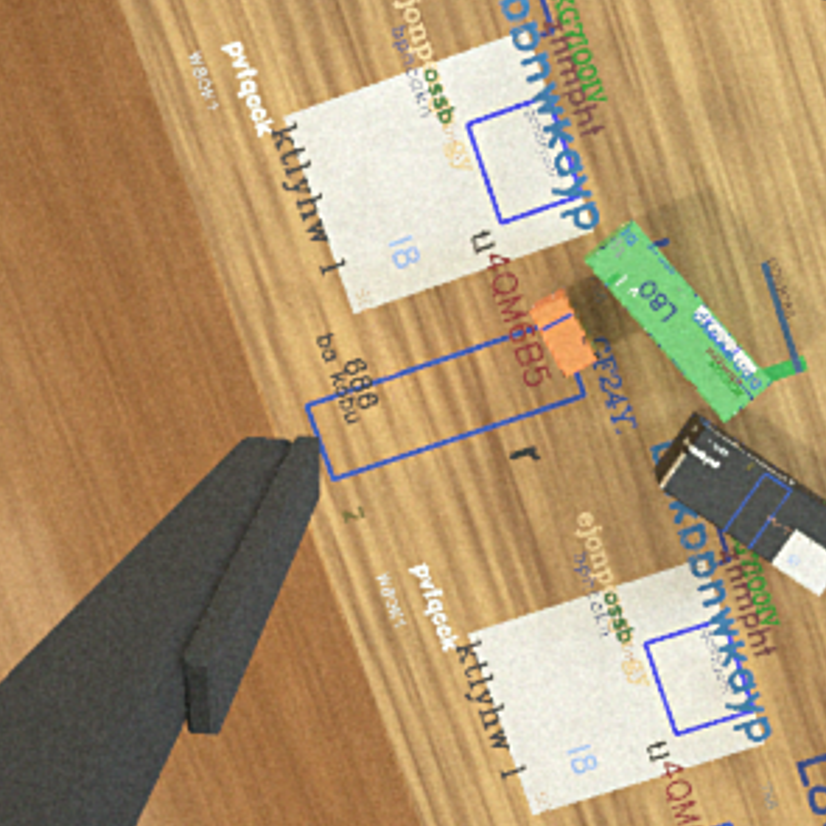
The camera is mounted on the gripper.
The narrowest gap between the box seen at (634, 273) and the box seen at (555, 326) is 11 millimeters.
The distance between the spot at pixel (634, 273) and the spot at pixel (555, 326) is 36 millimeters.
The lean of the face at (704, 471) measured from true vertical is 90°.
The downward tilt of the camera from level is 79°.
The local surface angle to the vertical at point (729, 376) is 90°.
